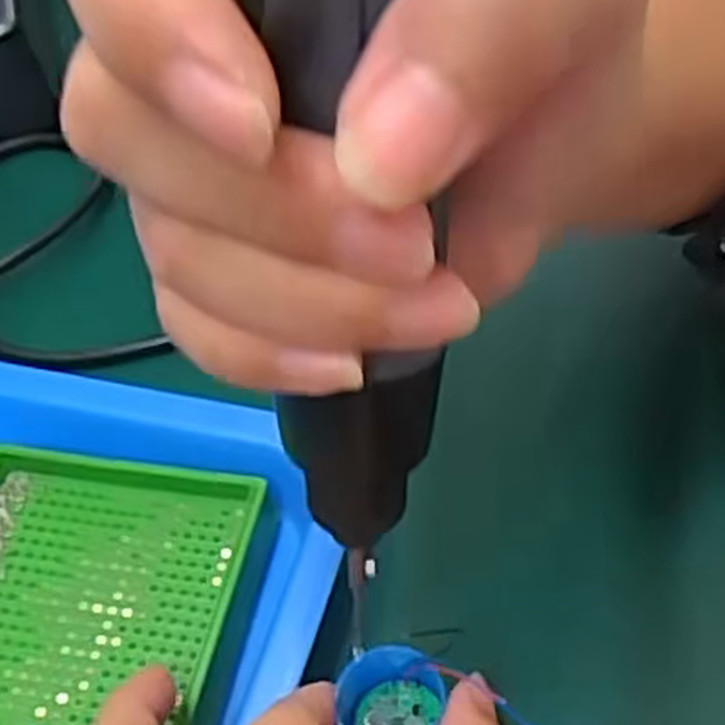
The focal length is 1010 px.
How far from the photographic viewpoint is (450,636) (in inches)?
11.94

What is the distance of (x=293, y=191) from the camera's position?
0.470 ft

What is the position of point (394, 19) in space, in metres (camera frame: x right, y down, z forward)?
(0.005, -0.043, 0.136)

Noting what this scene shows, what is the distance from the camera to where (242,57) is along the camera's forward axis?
127 millimetres

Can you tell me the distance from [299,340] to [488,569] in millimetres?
175

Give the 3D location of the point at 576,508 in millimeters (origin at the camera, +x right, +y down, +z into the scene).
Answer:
(70, 48, 320)

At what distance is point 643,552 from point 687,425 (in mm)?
44

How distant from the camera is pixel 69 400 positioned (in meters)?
0.33

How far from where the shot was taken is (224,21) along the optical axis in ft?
0.42

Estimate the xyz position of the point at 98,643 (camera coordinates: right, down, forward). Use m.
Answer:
(-0.075, 0.081, 0.288)

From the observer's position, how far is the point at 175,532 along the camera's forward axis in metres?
0.31

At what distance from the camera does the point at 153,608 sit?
294mm

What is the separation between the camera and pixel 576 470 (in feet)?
1.06

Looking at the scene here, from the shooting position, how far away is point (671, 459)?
319mm
